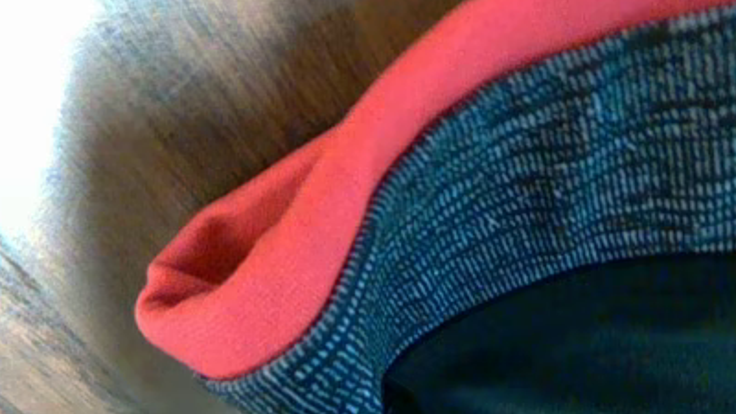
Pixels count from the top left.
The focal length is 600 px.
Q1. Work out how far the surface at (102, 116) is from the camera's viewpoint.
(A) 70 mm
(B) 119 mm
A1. A

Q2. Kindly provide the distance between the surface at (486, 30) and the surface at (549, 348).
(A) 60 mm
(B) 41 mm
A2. A

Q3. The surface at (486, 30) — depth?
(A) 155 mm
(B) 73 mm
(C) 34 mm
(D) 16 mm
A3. B

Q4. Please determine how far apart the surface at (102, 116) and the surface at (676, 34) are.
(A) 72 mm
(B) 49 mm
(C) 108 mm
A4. A

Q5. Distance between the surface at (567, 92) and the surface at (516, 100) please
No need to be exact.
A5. 7 mm

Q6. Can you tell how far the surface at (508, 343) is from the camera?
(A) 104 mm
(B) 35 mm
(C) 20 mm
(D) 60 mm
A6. A

